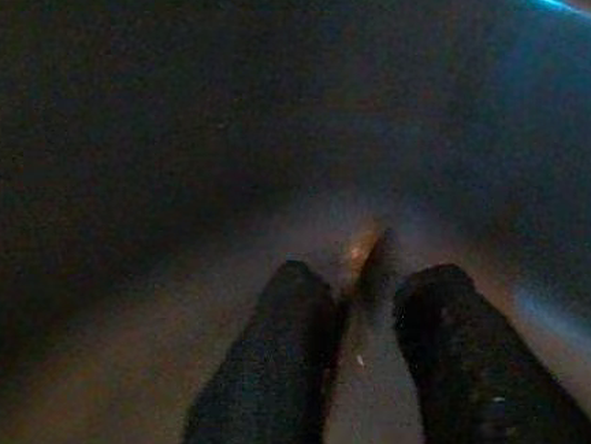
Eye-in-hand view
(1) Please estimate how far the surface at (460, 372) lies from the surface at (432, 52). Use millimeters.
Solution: ~229 mm
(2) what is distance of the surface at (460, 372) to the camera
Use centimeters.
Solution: Roughly 6.9 cm from the viewpoint.
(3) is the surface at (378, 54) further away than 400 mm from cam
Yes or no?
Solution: no
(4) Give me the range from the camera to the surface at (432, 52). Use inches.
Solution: That's 10.6 in.
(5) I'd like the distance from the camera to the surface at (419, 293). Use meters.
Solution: Its depth is about 0.088 m.
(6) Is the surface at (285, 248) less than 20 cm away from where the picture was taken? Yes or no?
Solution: no
